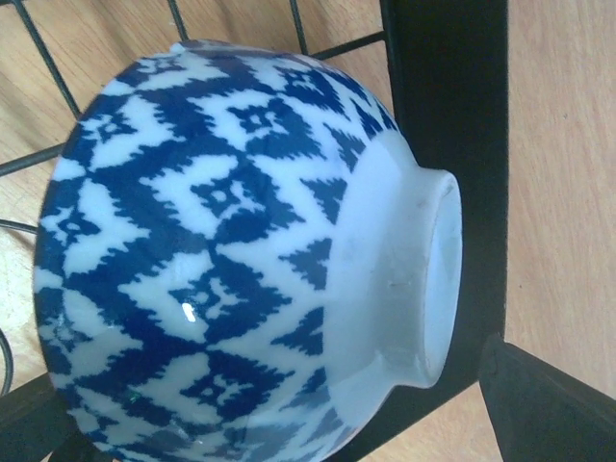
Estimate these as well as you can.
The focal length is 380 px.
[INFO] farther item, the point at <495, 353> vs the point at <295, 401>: point at <495, 353>
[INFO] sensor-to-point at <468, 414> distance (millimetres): 296
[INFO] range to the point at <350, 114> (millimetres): 67
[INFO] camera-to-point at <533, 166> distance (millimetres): 222
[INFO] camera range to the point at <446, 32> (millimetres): 108
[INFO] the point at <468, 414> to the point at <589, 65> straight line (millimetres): 255
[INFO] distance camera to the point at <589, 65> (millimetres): 210
